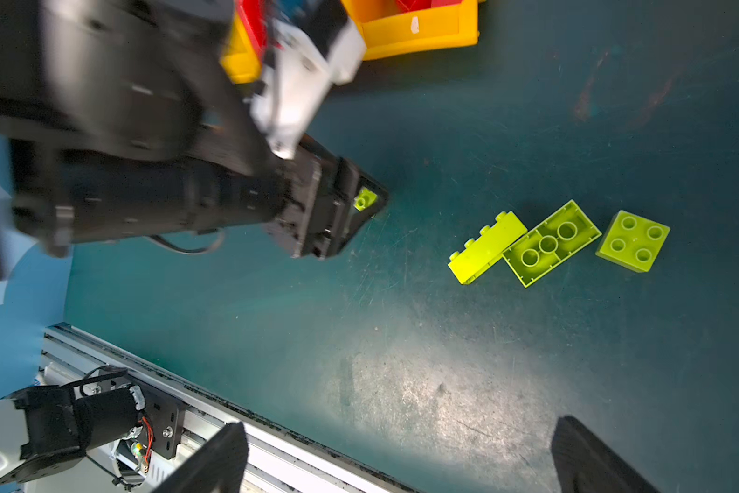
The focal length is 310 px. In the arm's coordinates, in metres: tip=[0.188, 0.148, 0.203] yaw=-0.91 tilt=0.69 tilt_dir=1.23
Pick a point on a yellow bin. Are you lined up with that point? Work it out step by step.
Yellow bin: at (436, 28)
Going straight down, the gripper lands at: (484, 357)
Gap right in the image ≈ -0.028 m
Gap up in the image ≈ 0.267 m
Image right, in the arm's axes = (cos(yaw), sin(yaw)) = (cos(-0.91), sin(-0.91)) = (0.614, -0.790)
Image up, in the arm's axes = (-sin(yaw), cos(yaw)) = (0.790, 0.614)
Move = gap right * image right + gap up * image up = -0.028 * (0.614, -0.790) + 0.267 * (0.790, 0.614) = (0.194, 0.186) m
Goal = tip + move = (0.188, 0.148) + (0.194, 0.186) = (0.382, 0.334) m
Length of the move = sqrt(0.194^2 + 0.186^2) = 0.269 m
Lined up (within 0.02 m)? 0.269 >= 0.02, so no
